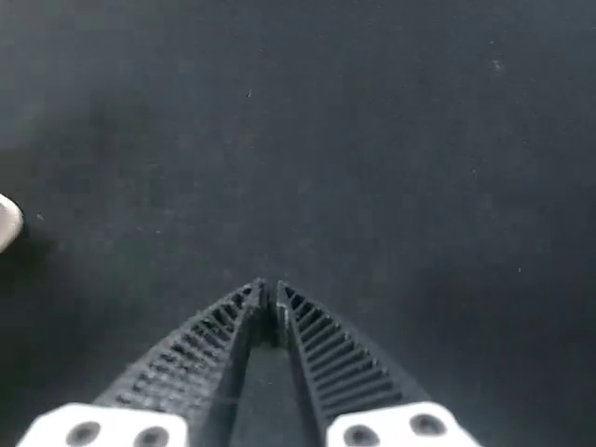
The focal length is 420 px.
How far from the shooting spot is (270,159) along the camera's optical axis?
0.269m

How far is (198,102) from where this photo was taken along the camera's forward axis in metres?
0.297

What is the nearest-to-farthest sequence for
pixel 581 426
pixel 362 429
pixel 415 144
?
pixel 362 429 → pixel 581 426 → pixel 415 144

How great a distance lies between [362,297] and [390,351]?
0.100ft

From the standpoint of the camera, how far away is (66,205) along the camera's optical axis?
0.914ft

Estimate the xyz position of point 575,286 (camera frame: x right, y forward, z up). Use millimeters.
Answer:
(143, 214, -35)

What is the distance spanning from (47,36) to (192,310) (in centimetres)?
26.7

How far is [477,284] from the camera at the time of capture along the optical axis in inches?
8.71

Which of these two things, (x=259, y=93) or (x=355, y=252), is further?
(x=259, y=93)

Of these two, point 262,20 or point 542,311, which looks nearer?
point 542,311

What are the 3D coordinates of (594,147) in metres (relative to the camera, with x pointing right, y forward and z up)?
(0.172, 0.242, 0.040)

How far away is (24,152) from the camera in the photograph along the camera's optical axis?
0.990 ft

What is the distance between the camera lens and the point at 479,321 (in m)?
0.215

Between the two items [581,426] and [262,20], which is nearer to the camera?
[581,426]

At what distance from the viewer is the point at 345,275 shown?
0.233 metres

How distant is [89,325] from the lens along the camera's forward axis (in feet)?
0.803

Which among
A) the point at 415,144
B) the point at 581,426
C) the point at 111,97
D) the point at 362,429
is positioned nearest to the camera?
the point at 362,429

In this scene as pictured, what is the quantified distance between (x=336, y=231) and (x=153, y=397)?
0.171m

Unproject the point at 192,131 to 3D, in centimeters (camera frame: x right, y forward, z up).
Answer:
(-6.8, 28.7, 5.8)

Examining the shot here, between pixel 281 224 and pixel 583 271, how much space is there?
160 mm

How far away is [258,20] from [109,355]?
0.254 metres

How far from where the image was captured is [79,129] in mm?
303

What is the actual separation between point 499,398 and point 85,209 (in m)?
0.261
